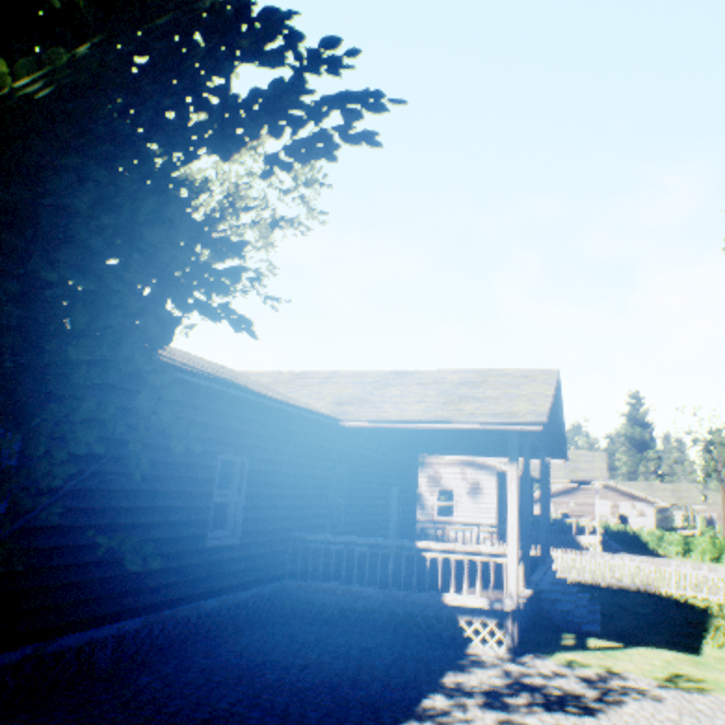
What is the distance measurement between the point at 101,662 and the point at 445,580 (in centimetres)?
828

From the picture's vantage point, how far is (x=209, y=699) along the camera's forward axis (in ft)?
25.7

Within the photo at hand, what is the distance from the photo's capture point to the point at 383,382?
16.9 m

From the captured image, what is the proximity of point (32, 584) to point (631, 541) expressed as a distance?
49.1m

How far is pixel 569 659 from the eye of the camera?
1137cm

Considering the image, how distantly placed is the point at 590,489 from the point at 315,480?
43.8 meters

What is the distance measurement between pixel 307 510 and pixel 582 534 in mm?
31438

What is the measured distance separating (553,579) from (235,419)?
1002cm

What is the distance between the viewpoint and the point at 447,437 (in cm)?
1584

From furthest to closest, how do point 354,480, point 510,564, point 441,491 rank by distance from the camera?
1. point 441,491
2. point 354,480
3. point 510,564

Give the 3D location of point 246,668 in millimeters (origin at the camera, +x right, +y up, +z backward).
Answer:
(-1643, -4450, -9183)

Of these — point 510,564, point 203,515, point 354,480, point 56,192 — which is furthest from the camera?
point 354,480

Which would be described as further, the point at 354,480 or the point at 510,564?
the point at 354,480

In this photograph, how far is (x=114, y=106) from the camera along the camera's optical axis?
1937mm

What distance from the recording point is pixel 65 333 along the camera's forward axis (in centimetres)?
246

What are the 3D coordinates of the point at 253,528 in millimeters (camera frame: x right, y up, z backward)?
(-2076, -3247, -12217)

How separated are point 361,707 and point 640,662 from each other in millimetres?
6803

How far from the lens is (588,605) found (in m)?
16.8

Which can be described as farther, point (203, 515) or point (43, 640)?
point (203, 515)

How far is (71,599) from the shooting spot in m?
8.22

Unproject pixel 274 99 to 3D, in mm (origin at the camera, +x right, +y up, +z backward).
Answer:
(-314, 965, -2169)

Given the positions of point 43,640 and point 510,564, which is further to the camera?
point 510,564

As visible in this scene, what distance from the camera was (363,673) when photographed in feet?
30.7
